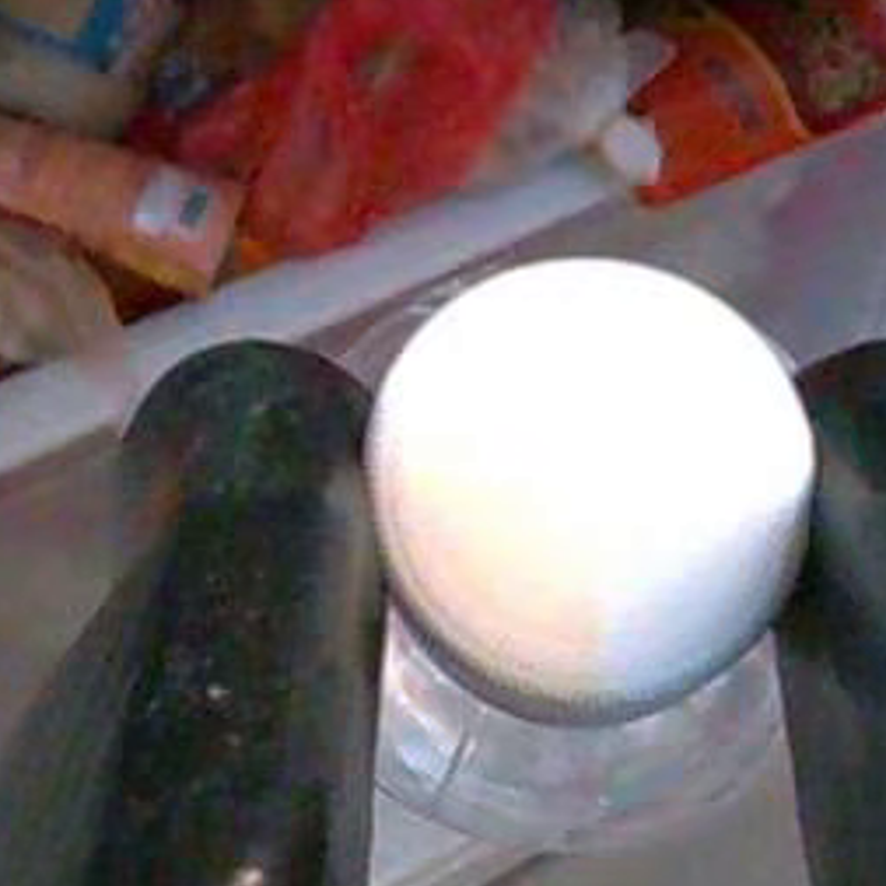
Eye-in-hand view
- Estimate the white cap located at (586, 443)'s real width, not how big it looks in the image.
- Best guess: 2.7 cm.
